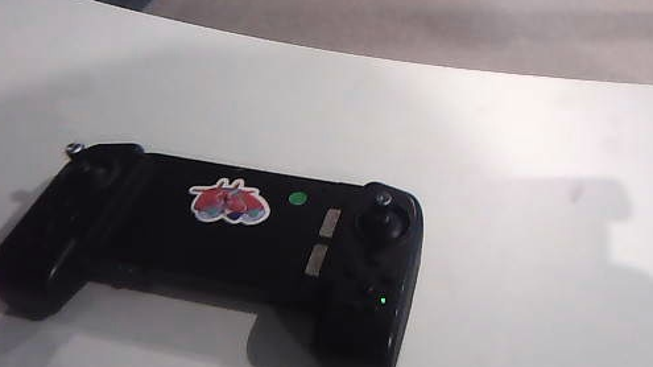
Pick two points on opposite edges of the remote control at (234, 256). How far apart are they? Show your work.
Actual span ≈ 21.3 cm
Edge pixels: (25, 214), (411, 293)
Apparent span = √((411 - 25)² + (293 - 214)²) = 394 px
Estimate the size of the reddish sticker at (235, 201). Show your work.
Actual span ≈ 4.2 cm
Edge pixels: (193, 201), (265, 201)
Apparent span = 265 - 193 = 72 px
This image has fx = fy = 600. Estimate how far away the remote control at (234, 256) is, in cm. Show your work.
Distance = focal length · actual span / apparent span = 600 · 21.3 / 394 = 32.4 cm
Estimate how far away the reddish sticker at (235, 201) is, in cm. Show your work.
Distance = focal length · actual span / apparent span = 600 · 4.2 / 72 = 35.0 cm
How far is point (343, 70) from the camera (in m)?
0.462
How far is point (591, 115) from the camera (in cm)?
41.8
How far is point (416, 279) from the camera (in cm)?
33.0
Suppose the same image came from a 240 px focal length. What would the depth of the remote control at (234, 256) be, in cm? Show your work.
Distance = focal length · actual span / apparent span = 240 · 21.3 / 394 = 13.0 cm
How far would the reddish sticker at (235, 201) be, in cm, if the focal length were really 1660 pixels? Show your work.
Distance = focal length · actual span / apparent span = 1660 · 4.2 / 72 = 96.8 cm
